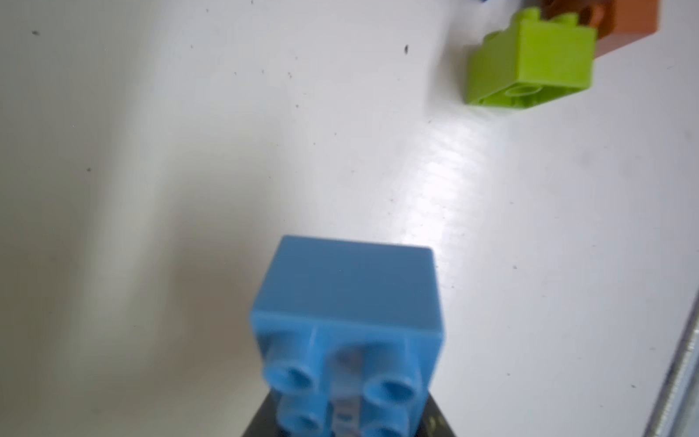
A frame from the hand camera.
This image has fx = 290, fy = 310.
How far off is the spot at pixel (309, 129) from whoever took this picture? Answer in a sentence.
The spot at pixel (309, 129) sits 4.7 in from the camera.

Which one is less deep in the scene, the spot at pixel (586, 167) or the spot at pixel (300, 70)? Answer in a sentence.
Depth-wise, of the spot at pixel (586, 167) and the spot at pixel (300, 70), the nearer is the spot at pixel (300, 70).

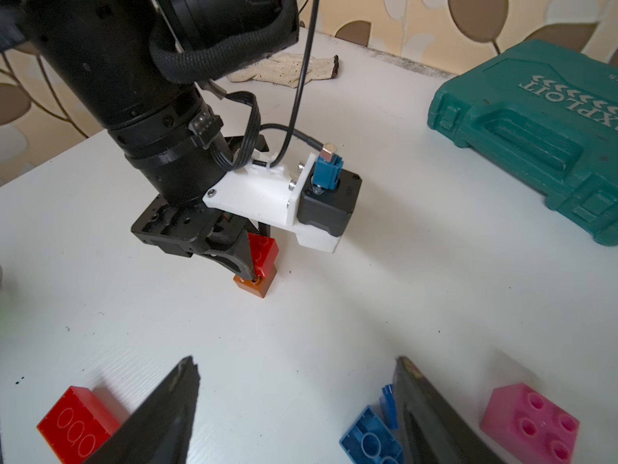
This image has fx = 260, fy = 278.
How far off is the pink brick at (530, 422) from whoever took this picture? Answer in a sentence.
The pink brick at (530, 422) sits 6.8 in from the camera.

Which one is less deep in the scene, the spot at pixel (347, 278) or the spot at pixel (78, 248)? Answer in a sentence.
Depth-wise, of the spot at pixel (347, 278) and the spot at pixel (78, 248), the nearer is the spot at pixel (347, 278).

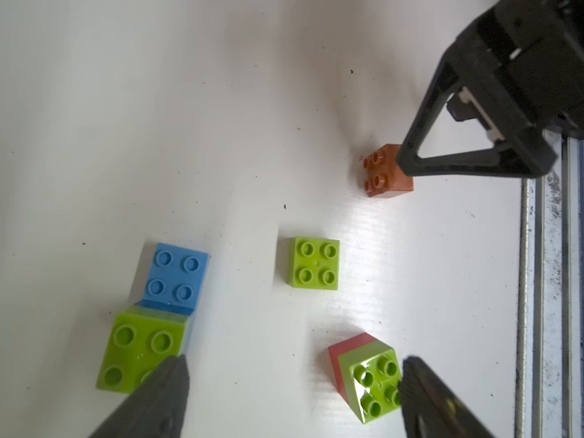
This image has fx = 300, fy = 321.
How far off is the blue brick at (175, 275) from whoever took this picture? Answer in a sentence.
The blue brick at (175, 275) sits 7.1 in from the camera.

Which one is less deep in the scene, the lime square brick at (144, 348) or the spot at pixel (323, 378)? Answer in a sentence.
Depth-wise, of the lime square brick at (144, 348) and the spot at pixel (323, 378), the nearer is the lime square brick at (144, 348).

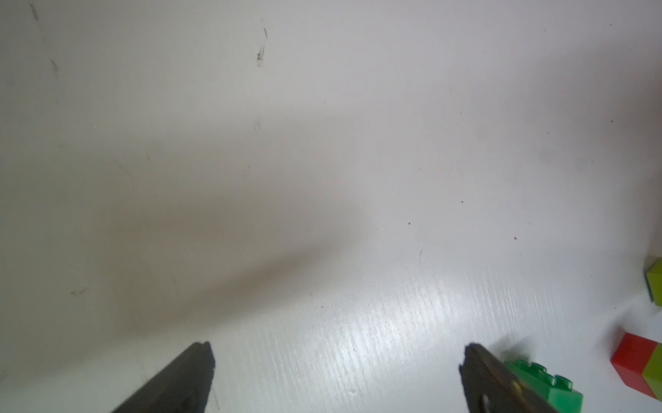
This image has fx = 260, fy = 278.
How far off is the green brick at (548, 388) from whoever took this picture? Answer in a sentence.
The green brick at (548, 388) sits 6.1 in from the camera.

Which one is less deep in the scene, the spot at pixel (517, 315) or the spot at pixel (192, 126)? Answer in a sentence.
Depth-wise, of the spot at pixel (517, 315) and the spot at pixel (192, 126), the nearer is the spot at pixel (192, 126).

